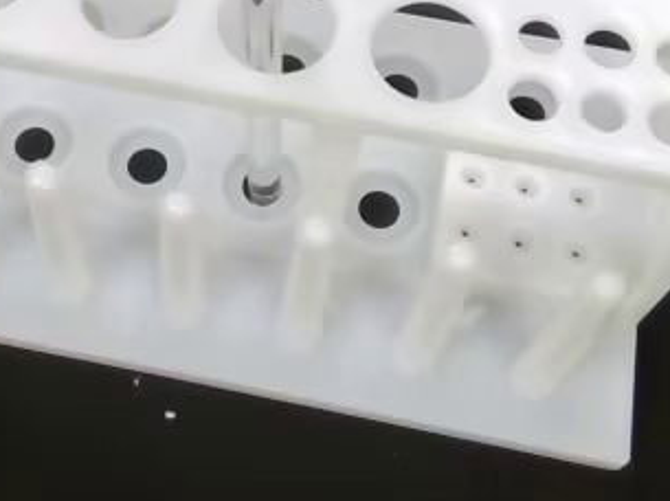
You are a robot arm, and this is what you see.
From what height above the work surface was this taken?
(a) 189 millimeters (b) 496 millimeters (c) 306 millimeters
(c)
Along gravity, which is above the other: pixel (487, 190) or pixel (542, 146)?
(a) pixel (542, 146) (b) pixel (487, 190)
(a)
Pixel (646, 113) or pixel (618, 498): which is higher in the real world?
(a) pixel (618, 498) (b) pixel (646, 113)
(b)
